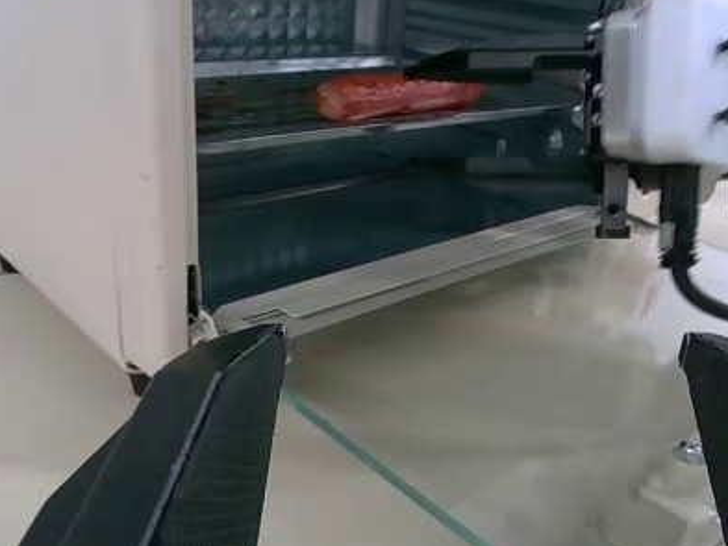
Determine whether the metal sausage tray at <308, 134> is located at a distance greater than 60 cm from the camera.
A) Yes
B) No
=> B) No
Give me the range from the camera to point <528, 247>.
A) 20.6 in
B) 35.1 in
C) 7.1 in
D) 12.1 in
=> D) 12.1 in
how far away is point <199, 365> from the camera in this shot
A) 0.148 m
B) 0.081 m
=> B) 0.081 m
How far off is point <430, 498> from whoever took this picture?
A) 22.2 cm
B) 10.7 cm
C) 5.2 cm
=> A) 22.2 cm
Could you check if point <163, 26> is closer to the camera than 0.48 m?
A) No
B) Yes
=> B) Yes
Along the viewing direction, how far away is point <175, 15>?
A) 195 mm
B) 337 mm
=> A) 195 mm
